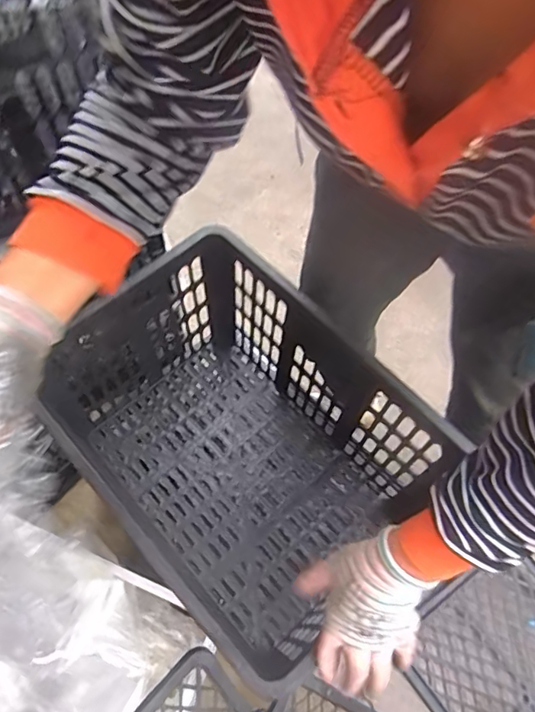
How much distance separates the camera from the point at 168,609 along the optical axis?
0.869 metres

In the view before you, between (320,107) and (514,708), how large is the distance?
3.785 feet

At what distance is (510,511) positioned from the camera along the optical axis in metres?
0.379

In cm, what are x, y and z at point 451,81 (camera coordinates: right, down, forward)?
(9.8, -14.6, 28.6)

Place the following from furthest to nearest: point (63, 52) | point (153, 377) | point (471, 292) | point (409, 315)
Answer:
point (409, 315), point (153, 377), point (471, 292), point (63, 52)

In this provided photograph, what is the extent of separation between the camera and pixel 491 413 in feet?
2.525

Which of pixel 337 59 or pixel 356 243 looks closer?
pixel 337 59

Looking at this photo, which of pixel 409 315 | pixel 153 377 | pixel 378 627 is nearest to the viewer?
pixel 378 627

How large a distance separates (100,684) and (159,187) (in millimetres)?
838

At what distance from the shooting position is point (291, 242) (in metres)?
1.502

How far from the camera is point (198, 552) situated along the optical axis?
0.789m

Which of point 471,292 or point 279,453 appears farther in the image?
point 279,453

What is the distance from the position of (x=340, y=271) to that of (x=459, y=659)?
825mm

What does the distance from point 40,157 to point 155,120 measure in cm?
38.9

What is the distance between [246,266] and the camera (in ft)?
2.431

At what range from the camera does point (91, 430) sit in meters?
0.874

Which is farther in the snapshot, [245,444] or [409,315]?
[409,315]

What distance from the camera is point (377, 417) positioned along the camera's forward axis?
714 millimetres

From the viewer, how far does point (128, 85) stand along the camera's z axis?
14.04 inches

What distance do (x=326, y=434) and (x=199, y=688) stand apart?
1.412 feet

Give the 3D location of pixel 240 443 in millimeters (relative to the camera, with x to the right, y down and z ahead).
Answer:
(-47, 149, 871)

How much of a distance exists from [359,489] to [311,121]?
65.9cm

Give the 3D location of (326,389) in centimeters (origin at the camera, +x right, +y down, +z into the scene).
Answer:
(8.8, 5.1, 78.0)
